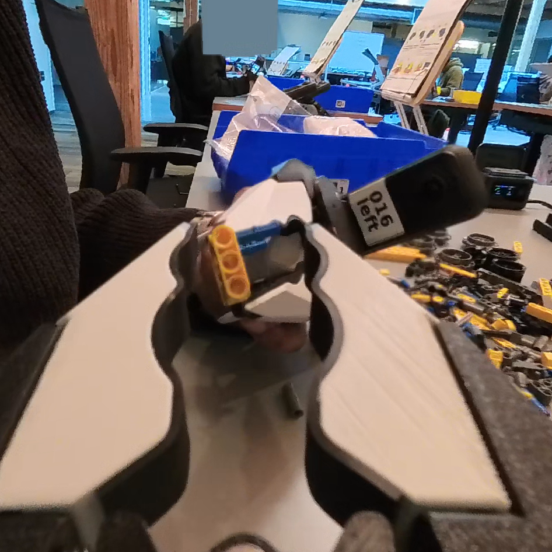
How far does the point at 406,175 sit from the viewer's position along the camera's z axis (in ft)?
0.96

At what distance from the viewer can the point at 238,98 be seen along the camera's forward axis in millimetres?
2211

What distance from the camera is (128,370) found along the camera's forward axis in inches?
3.24

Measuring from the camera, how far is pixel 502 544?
0.197ft

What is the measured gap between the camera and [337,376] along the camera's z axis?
0.273 ft

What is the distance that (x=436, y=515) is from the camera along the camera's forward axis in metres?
0.06

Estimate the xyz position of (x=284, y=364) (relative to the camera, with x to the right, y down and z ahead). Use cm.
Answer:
(0.5, 5.8, 31.0)

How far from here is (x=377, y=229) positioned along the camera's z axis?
31.5 cm

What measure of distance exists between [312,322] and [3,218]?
0.655 feet

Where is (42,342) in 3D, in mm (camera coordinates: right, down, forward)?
(-45, 13, 88)

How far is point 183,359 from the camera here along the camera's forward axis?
303 mm

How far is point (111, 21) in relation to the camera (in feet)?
5.85

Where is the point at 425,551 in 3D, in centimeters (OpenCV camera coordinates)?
(2.0, 3.8, 6.6)
